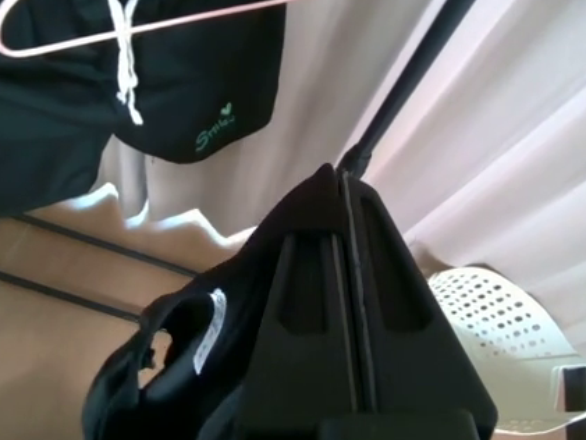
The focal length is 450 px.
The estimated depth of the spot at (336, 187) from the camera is 0.115 m.
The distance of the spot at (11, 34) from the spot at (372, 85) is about 0.478 m.
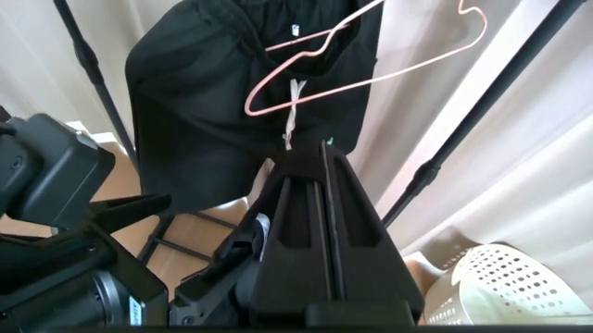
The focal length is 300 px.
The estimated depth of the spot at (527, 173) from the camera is 0.781 m.
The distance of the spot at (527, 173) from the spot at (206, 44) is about 0.836 m.
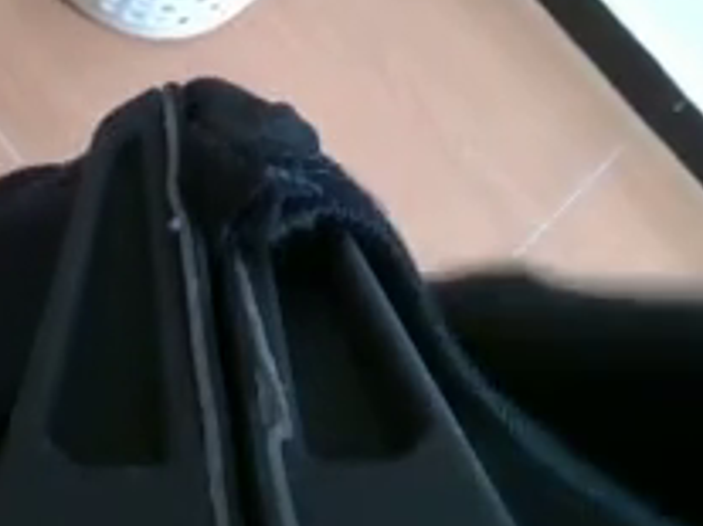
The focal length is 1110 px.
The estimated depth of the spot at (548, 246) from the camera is 1.632 m.
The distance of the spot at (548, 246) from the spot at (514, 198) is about 0.079 m.
